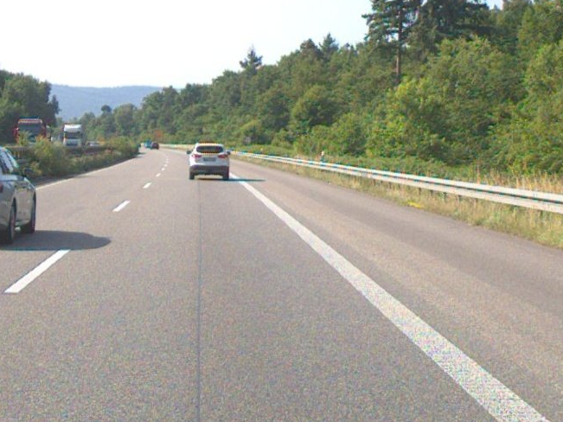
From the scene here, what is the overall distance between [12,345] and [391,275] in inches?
291

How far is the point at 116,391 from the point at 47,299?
5.36 meters

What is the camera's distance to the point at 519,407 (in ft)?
28.2

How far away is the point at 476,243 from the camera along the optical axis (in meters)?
23.8

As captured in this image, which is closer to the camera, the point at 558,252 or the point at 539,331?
the point at 539,331

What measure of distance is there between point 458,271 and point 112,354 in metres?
8.42

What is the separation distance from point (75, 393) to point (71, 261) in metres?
9.84

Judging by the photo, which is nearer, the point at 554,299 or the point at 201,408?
the point at 201,408

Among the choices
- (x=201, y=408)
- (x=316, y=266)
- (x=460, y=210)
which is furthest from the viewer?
(x=460, y=210)

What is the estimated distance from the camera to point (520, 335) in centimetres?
1196

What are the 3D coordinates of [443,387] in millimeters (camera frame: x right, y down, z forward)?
(1060, 1105, 9279)

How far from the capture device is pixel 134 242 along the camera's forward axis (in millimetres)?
22547

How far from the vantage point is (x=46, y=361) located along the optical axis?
10127 mm

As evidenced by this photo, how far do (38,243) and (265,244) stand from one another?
143 inches

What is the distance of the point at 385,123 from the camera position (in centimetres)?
7436

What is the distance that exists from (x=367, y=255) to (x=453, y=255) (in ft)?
4.13

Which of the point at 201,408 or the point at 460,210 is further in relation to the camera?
the point at 460,210

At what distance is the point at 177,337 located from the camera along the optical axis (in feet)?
37.4

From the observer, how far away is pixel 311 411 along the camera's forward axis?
844cm

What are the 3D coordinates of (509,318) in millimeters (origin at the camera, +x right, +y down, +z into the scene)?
(2116, 950, 13114)

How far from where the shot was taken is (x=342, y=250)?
21545 millimetres

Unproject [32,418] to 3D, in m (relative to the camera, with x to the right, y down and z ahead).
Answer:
(-1.42, 1.13, 7.98)

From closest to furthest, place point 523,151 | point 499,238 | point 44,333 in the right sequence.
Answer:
1. point 44,333
2. point 499,238
3. point 523,151
